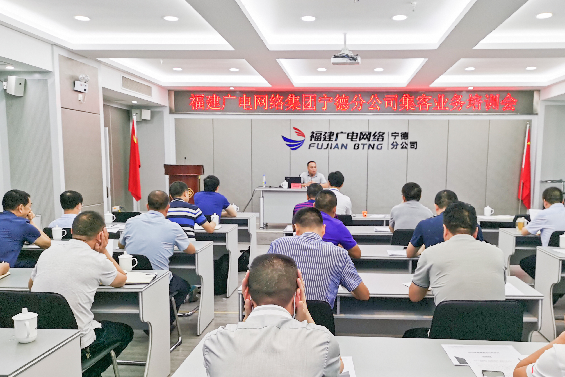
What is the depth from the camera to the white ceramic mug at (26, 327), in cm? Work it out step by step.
Opposite edges: (24, 307), (24, 343)
True span across the view ≈ 15.2 cm
Span in the image = 343 − 307 = 36 px
Focal length ≈ 510 px
Depth = focal length × true span ÷ span in the image = 510 × 15.2 ÷ 36 = 215.3 cm
